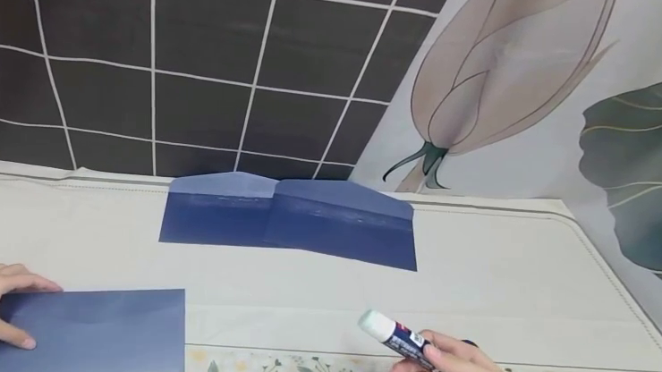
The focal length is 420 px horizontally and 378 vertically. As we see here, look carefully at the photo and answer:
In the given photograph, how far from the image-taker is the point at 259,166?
646 millimetres

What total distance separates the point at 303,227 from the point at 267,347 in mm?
208

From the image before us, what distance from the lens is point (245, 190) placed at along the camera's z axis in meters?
0.645

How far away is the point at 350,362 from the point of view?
0.477 metres

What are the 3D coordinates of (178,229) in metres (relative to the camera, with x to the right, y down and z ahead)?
(-0.215, 0.068, 0.564)

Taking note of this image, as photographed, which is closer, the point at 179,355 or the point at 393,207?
the point at 179,355

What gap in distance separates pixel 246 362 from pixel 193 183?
1.020 ft

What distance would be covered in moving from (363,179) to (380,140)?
82 mm

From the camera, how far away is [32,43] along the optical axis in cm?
43.3

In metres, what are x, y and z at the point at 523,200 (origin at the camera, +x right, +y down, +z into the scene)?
(0.306, 0.028, 0.765)

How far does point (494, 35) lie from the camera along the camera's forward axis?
54.7 cm

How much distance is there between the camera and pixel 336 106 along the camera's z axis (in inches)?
22.65

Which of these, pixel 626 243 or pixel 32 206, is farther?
pixel 626 243

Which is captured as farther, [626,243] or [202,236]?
[626,243]

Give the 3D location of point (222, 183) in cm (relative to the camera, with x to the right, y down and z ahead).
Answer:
(-16.8, -0.5, 64.0)

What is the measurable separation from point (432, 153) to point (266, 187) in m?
0.259

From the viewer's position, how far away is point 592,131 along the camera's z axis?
0.669 metres

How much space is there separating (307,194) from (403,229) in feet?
0.502

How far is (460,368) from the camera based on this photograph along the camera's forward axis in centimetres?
36.3

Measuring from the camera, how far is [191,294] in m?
0.488

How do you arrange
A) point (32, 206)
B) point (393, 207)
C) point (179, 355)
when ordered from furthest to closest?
point (393, 207) > point (32, 206) > point (179, 355)

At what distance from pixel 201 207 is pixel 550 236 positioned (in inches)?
20.81

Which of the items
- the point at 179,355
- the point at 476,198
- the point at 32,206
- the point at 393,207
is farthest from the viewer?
the point at 476,198
